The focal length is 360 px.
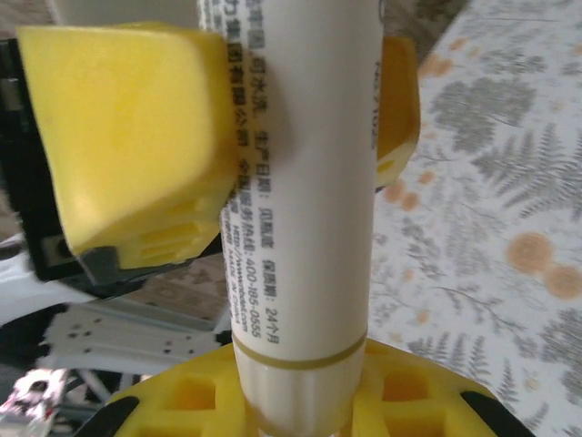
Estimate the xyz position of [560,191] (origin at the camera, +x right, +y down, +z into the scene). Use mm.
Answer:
(254, -25, 334)

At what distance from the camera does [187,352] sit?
450 millimetres

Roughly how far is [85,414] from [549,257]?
3.630 metres

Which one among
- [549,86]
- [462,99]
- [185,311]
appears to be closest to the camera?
[549,86]

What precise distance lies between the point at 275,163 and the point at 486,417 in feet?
0.171

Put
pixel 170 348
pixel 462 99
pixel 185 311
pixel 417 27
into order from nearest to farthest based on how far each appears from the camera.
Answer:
pixel 170 348 → pixel 462 99 → pixel 417 27 → pixel 185 311

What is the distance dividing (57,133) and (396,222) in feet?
1.586

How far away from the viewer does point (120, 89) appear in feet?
0.135

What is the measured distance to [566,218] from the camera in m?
0.322

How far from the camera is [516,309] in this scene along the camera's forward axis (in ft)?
1.075

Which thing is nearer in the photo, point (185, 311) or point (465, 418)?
point (465, 418)

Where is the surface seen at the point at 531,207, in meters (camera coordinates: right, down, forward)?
(0.238, -0.011, 0.352)

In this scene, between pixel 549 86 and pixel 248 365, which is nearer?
pixel 248 365

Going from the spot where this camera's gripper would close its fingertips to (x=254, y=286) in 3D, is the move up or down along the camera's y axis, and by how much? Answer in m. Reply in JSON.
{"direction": "up", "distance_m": 0.026}

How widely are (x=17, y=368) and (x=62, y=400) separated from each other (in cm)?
340.8

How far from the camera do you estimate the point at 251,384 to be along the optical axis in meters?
0.060

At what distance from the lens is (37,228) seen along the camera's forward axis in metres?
0.101

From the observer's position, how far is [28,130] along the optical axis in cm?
9.2

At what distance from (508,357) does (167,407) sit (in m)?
0.348

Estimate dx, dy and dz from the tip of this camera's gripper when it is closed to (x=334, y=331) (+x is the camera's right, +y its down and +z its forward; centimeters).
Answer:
(0.5, -1.9, -4.0)

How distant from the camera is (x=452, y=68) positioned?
1.706 feet

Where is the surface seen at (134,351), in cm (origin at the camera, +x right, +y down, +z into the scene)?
(-18.8, 15.7, 41.5)

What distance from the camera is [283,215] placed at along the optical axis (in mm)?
46

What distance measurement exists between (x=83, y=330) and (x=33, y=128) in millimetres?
381

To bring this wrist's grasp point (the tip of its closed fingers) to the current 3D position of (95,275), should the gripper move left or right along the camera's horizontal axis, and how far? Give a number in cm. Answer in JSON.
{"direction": "left", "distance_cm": 4.1}

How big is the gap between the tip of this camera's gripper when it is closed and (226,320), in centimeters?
77.7
